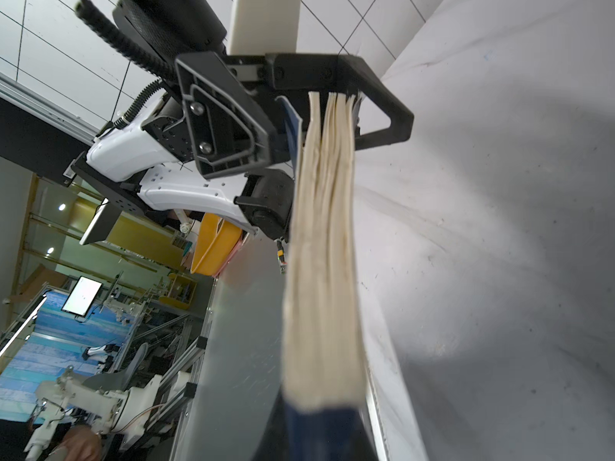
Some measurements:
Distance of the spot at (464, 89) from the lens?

32.9 centimeters.

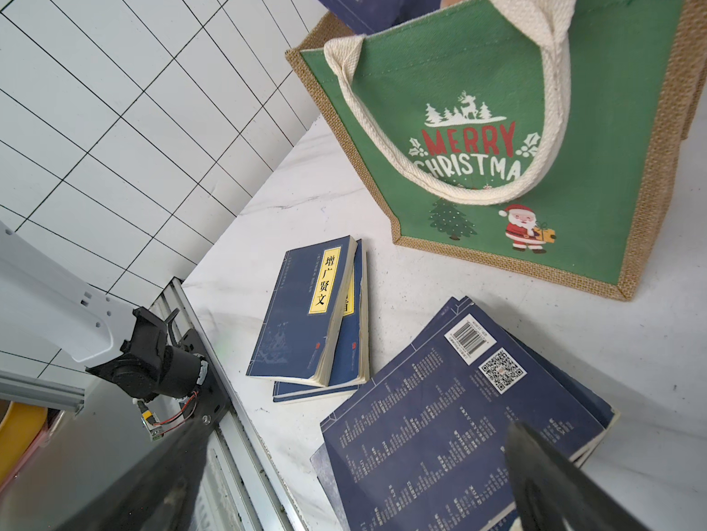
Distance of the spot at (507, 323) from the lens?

30.3 centimeters.

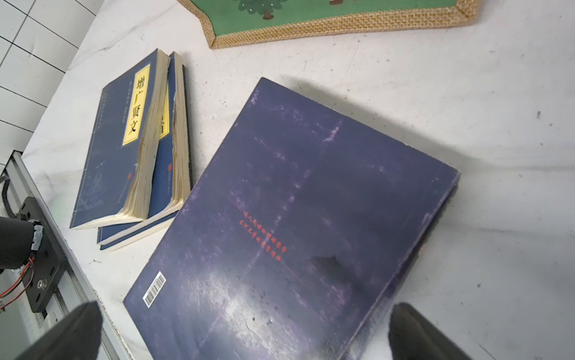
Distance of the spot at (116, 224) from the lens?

28.6 centimeters.

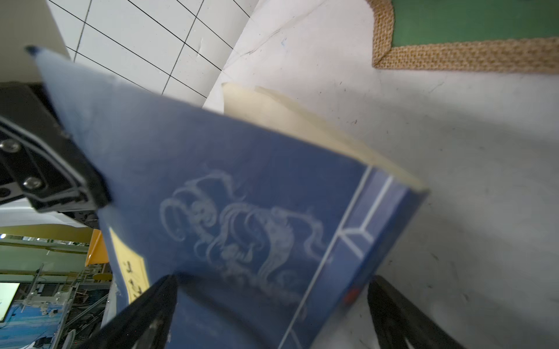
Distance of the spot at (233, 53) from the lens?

47.0 centimeters.

